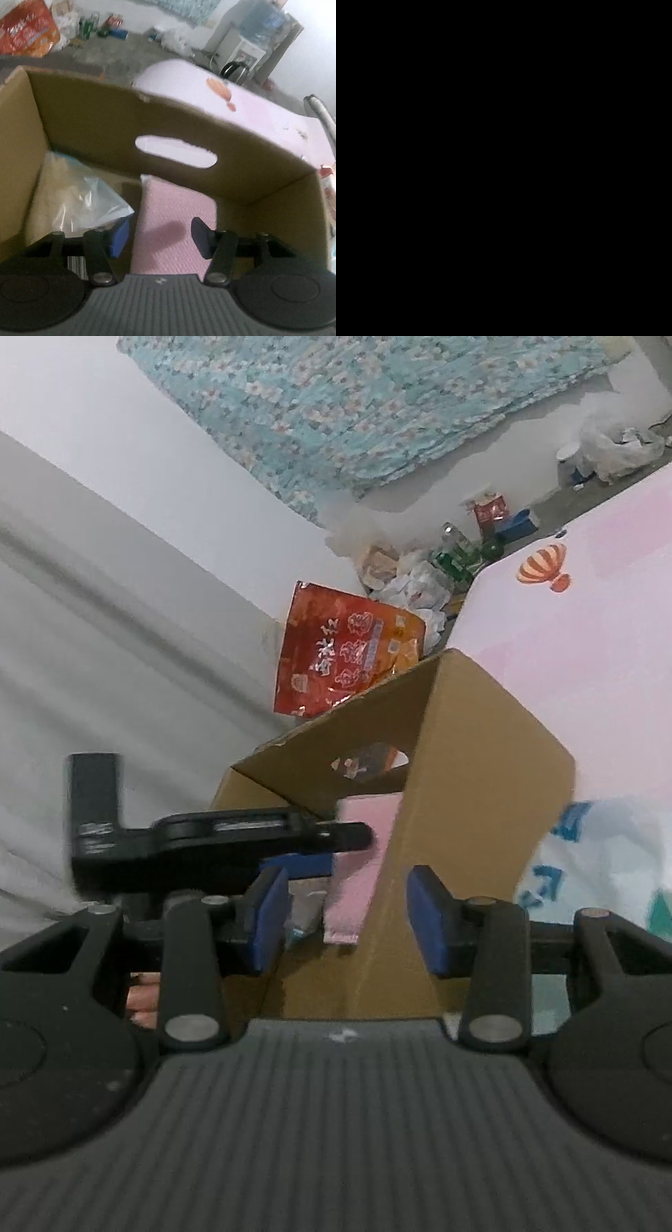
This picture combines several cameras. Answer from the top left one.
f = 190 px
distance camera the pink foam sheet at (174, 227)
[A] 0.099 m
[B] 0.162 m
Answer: B
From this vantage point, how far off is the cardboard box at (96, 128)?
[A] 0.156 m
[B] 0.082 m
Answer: A
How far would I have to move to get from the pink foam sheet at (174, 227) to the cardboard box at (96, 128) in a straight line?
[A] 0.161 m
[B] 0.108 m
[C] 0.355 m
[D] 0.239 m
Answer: B
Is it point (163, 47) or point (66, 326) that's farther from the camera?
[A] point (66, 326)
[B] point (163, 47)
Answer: B
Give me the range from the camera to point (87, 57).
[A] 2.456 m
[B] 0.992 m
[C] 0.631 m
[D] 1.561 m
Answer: B
